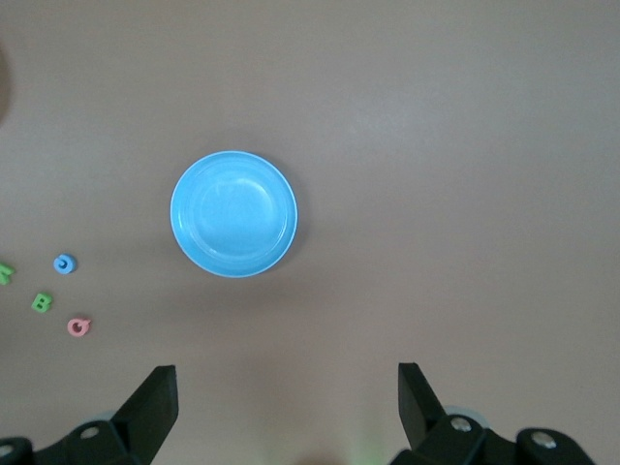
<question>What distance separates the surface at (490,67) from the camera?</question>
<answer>About 55.8 cm.</answer>
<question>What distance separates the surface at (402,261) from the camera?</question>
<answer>About 61.2 cm.</answer>
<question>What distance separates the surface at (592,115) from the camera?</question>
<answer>About 56.5 cm.</answer>
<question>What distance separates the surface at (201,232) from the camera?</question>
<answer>About 60.7 cm.</answer>
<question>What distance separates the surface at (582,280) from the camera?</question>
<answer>About 60.8 cm.</answer>
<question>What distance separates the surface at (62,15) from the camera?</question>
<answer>About 56.5 cm.</answer>
